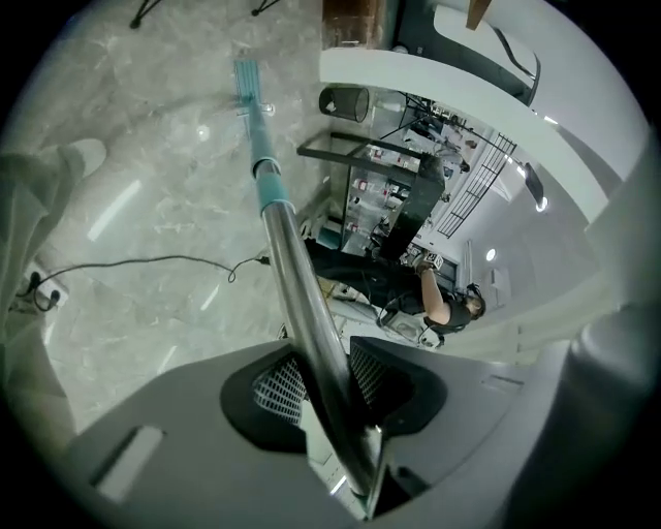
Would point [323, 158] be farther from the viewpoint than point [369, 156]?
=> no
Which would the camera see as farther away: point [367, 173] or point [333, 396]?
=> The more distant is point [367, 173].
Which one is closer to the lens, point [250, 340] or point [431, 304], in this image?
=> Point [431, 304], by the look of it.
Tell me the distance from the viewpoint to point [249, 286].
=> Its depth is about 106.0 centimetres.
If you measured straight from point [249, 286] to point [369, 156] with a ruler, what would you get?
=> roughly 132.5 centimetres
